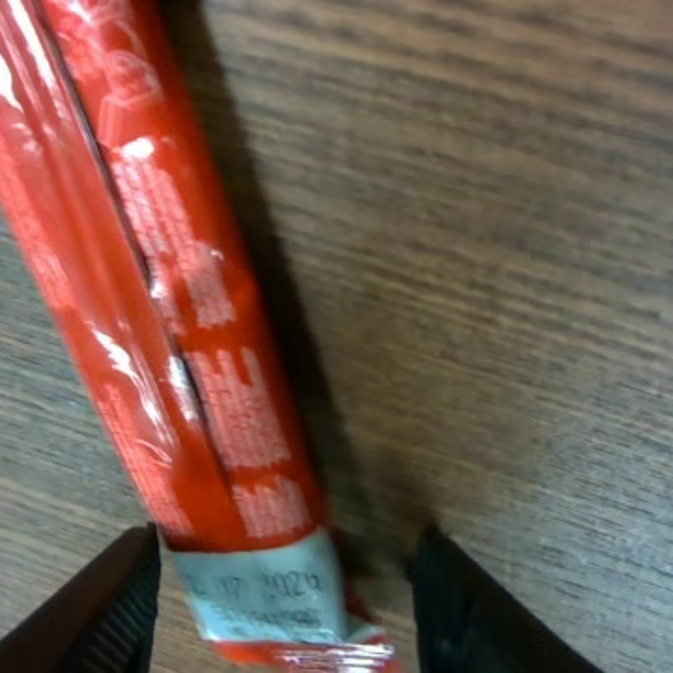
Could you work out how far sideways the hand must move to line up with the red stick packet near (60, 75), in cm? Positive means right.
-2.5
